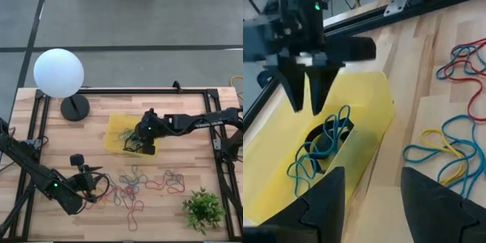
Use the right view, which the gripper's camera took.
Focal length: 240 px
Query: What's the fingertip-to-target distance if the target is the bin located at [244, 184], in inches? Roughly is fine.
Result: approx. 13 inches
